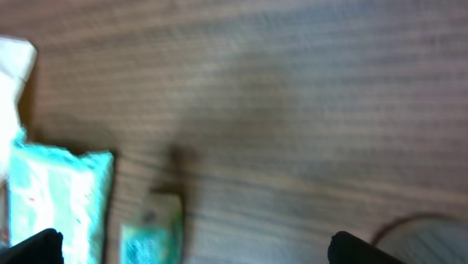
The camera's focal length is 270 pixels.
(1) Which side of the flat teal packet at pixel (53, 205) is the small teal pack at pixel (151, 246) on in the image, left or right?
Solution: Right.
(2) The green-lidded jar at pixel (427, 238): which way does the small teal pack at pixel (151, 246) have to move to get there, right or left?
Solution: Right.
(3) To get to the small teal pack at pixel (151, 246), what vertical direction in the photo does the flat teal packet at pixel (53, 205) need to move in?
Solution: Down.
